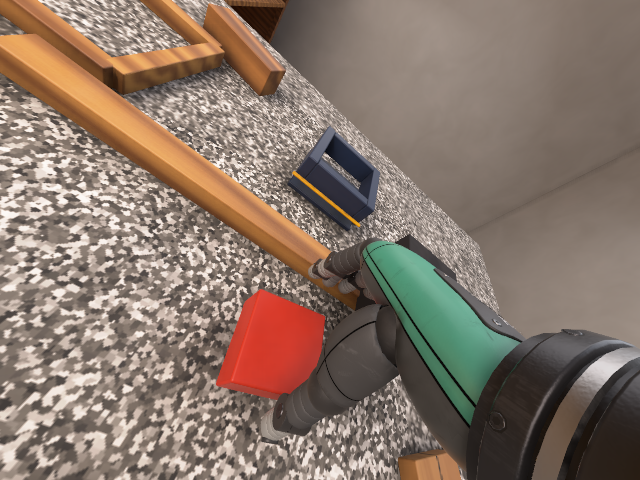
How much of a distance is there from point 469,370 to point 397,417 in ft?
0.907

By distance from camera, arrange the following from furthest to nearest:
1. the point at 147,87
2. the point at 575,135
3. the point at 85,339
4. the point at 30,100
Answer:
the point at 575,135
the point at 147,87
the point at 30,100
the point at 85,339

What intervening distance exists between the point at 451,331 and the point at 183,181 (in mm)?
253

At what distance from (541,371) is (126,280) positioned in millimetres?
241

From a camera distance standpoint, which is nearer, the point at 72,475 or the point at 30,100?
the point at 72,475

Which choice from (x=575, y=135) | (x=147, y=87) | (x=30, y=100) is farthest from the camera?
(x=575, y=135)

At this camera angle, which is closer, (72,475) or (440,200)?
(72,475)

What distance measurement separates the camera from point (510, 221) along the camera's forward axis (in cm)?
278.4

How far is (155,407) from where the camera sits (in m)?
0.163

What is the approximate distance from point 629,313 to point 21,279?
2.764 metres

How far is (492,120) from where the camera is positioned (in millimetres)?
2317

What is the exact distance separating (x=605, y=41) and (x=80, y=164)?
3.208 meters

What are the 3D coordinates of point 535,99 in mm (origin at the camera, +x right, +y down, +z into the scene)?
(1928, -1257, 2135)

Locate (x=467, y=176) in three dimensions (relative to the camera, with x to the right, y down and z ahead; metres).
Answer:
(1.687, -0.726, 2.728)

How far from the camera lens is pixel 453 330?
7.3 cm

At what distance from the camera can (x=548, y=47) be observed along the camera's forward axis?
190.5 centimetres

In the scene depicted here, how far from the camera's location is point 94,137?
22.5cm

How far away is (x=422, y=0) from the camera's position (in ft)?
6.251

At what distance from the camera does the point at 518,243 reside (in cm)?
254.6

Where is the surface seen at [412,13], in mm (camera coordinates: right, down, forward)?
(763, -1868, 1968)

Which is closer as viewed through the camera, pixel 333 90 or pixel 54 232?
pixel 54 232

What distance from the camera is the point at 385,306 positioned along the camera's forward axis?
0.344 feet

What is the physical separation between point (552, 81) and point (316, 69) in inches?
81.86
